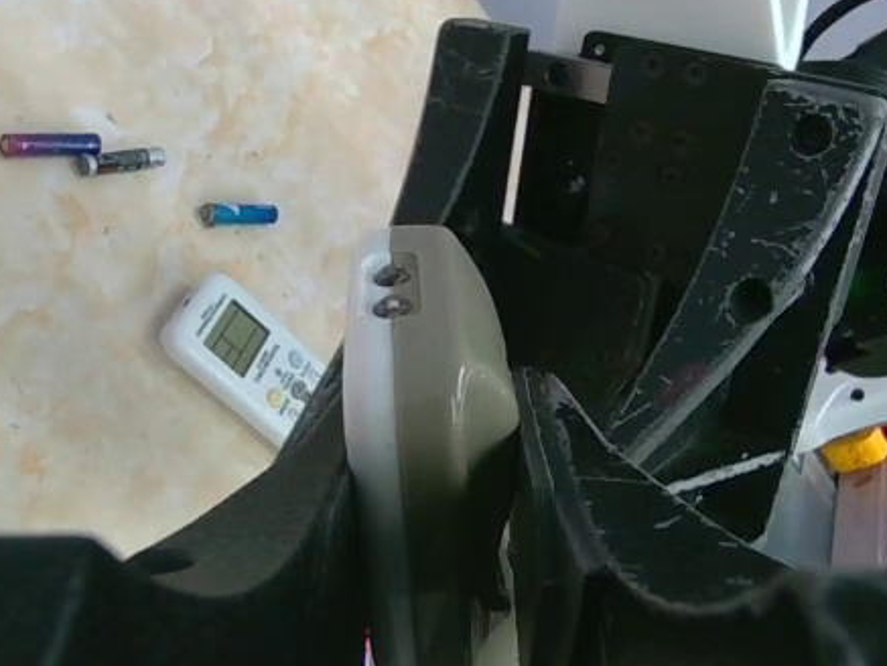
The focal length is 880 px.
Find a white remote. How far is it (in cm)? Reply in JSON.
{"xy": [230, 346], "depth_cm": 40.8}
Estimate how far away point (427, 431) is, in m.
0.10
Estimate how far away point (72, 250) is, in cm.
38.7
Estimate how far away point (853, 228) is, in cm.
17.1
